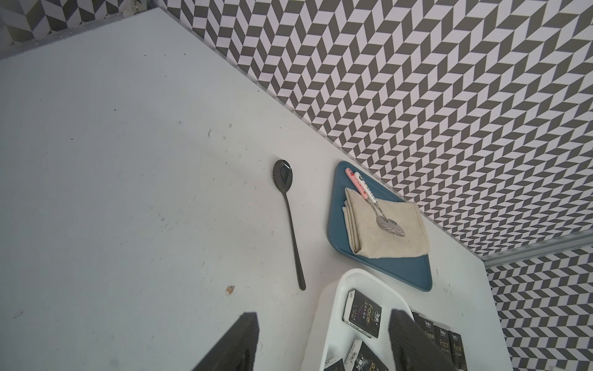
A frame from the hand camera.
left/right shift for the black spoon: left 49 millimeters
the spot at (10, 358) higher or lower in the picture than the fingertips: lower
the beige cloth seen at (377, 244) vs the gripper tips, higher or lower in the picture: higher
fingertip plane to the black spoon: 297 millimeters
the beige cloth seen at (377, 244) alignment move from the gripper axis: right 142 millimeters and down 195 millimeters
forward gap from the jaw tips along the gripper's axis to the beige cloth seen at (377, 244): 283 millimeters
